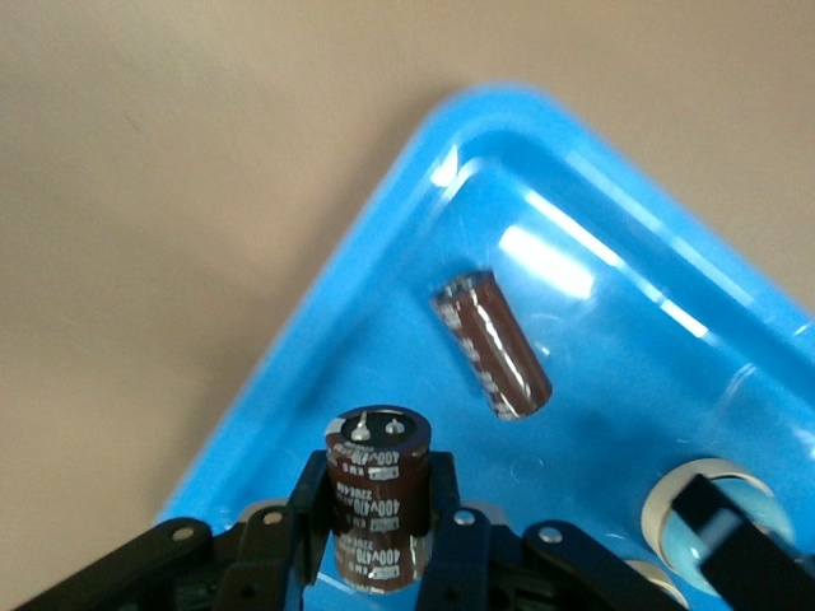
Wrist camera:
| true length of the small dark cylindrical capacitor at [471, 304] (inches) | 2.5 |
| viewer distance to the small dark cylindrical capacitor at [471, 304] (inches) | 7.7 |
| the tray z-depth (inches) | 9.3 |
